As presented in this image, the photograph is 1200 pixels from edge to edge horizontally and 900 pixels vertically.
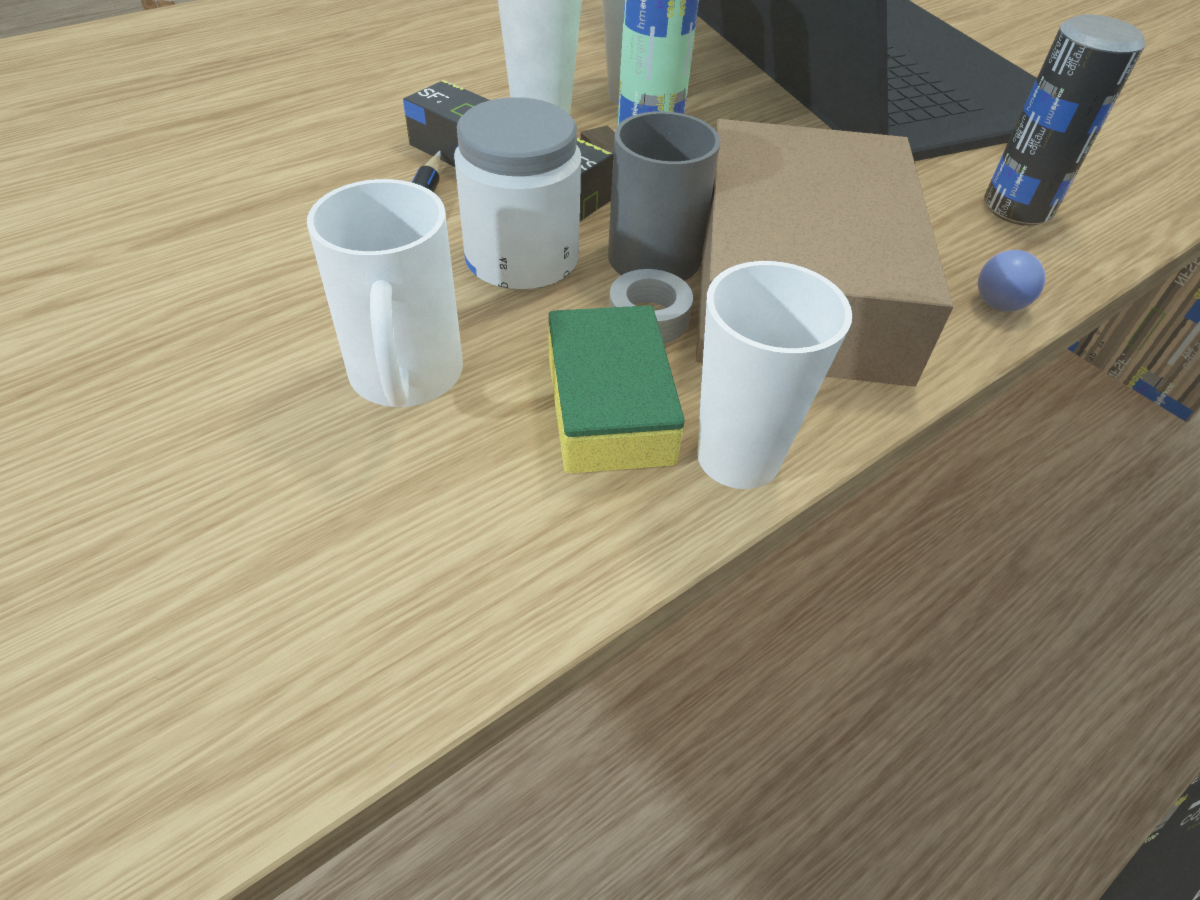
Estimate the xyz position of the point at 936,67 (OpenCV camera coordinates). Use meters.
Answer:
(0.320, -0.364, 0.762)

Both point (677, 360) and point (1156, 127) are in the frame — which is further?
point (1156, 127)

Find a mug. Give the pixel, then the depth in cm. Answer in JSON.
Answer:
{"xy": [661, 192], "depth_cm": 48.9}

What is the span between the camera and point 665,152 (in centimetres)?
53.6

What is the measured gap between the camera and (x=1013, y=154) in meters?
0.583

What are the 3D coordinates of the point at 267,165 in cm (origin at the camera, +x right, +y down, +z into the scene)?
(-25.8, -22.1, 62.1)

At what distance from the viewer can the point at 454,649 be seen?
1.184 feet

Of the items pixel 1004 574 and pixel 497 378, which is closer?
pixel 497 378

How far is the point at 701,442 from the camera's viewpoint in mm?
426

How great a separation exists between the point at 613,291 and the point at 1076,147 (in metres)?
0.346

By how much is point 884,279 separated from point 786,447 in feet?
0.405

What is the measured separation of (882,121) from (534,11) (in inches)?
10.87

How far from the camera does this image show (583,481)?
1.403 feet

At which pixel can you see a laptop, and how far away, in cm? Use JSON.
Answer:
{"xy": [850, 69], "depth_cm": 61.8}

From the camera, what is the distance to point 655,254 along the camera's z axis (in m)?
0.523

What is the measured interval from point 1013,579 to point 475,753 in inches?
42.86

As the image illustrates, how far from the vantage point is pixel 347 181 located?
611 millimetres

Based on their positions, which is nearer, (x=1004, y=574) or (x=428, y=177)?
(x=428, y=177)

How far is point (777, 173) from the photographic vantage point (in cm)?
52.4
